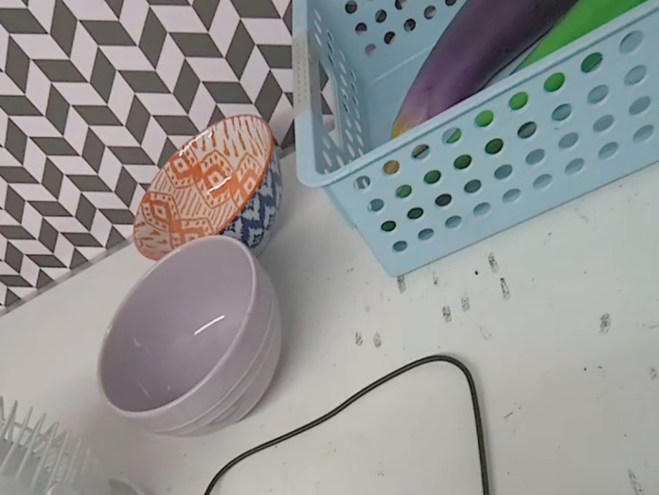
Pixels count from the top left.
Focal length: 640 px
* **farther target (the spot at pixel x=260, y=417, the spot at pixel x=629, y=372):** the spot at pixel x=260, y=417
* **camera range to the spot at pixel x=400, y=11:** 47.5 centimeters
* **camera range to the spot at pixel x=277, y=26:** 48.8 centimeters
* **the spot at pixel x=415, y=15 observed depth:** 47.7 centimeters
* **camera range to the spot at pixel x=299, y=262:** 42.1 centimeters
